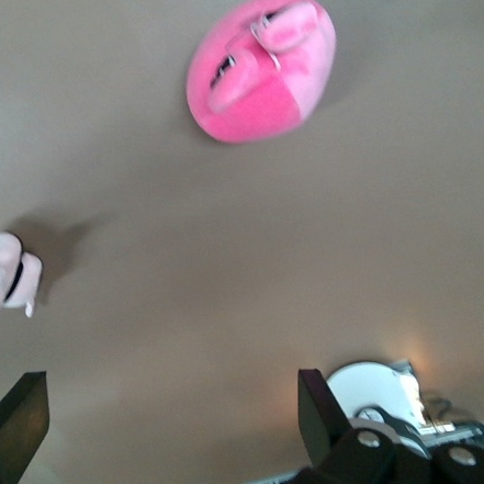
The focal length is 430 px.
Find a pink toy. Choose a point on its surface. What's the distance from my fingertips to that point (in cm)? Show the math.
Where the fingertips would meet: pixel (173, 377), depth ≈ 16.4 cm
Pink toy: pixel (260, 67), depth ≈ 42.6 cm
Forward = object depth − fingertip depth = 42.6 − 16.4 = 26.2 cm
Right of the fingertips ≈ 7.1 cm
Down from the fingertips ≈ -21.6 cm
Straight-line distance = √(forward² + right² + down²) = √(26.2² + 7.1² + (-21.6)²) = 34.7 cm
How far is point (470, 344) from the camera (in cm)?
72.1
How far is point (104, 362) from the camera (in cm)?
79.7
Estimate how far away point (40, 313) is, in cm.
76.0
